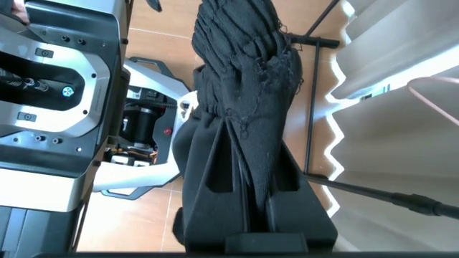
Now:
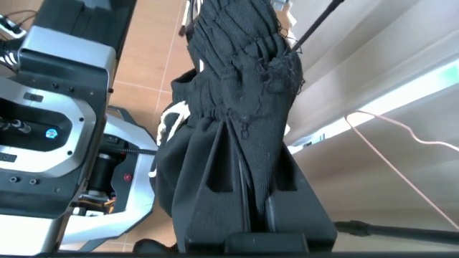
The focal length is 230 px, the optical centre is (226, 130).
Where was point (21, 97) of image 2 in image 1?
[32, 54]
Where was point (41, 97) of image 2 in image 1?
[51, 53]
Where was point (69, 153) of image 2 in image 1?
[84, 112]
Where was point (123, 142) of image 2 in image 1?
[162, 96]
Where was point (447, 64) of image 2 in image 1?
out of view
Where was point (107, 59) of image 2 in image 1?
[115, 3]
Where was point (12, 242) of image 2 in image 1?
[43, 197]
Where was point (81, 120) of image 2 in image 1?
[93, 76]
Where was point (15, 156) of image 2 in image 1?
[35, 116]
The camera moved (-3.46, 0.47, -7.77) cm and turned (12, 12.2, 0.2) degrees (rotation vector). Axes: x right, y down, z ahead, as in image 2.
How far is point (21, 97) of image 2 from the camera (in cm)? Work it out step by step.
Same point in image 1: (32, 54)
Lens distortion: too large to triangulate
Estimated depth: about 38.5 cm
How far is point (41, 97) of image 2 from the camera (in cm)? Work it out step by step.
Same point in image 1: (51, 53)
Lens distortion: small
With the camera's turn undone = (51, 53) rotated by (-12, -12.2, -0.2) degrees = (-30, 94)
Shift in x = -30 - 41 = -71 px
Pixels from centre = -30 - 226 = -256 px
Depth = (focal length * move right - pixels from centre * move ahead) / shift = (230 * (-3.46) - (-256) * (-7.77)) / (-71) = (-795.8 - 1989.12) / (-71) = -2784.92 / (-71) = 39.2 cm
